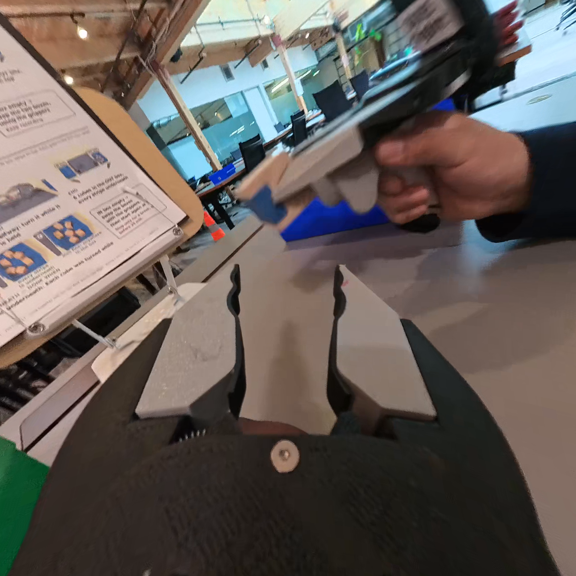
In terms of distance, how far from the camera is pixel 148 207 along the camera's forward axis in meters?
0.35

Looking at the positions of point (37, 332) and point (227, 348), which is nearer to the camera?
point (227, 348)

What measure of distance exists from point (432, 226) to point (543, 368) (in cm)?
13.1

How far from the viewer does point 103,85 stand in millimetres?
4885

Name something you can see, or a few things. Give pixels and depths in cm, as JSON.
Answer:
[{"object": "blue bin", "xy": [327, 218], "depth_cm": 39.1}, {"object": "instruction sheet", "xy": [62, 187], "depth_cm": 29.9}]

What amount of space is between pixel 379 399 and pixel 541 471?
119mm

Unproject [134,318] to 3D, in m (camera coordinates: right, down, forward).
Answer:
(-0.339, 0.066, 0.532)

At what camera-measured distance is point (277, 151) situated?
0.16 meters

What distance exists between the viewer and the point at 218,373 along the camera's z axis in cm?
7.1

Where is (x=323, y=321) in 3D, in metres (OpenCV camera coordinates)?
(0.037, 0.035, 0.256)

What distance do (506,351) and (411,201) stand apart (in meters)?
0.13

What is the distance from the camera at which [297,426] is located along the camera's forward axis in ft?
0.59

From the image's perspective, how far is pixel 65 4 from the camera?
2968 mm

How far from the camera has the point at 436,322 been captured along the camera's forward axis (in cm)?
19.6

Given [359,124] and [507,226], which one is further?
[507,226]

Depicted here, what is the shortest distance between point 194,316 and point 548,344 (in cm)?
20.7

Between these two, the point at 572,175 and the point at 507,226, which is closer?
the point at 572,175

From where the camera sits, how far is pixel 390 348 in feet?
0.26
